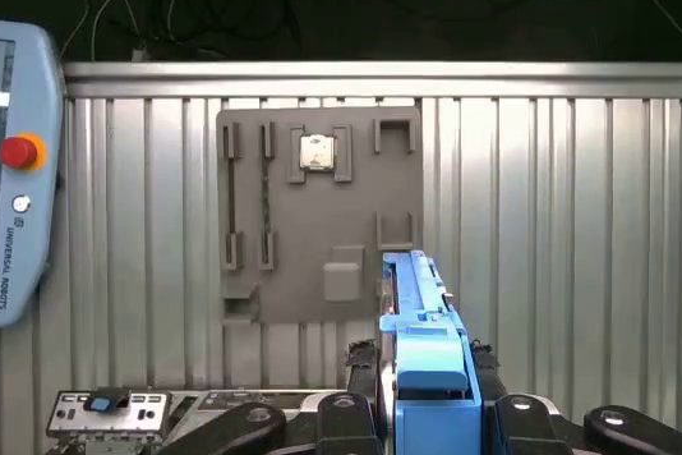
The grey parts holder near (321, 183) is approximately 20 centimeters in width.
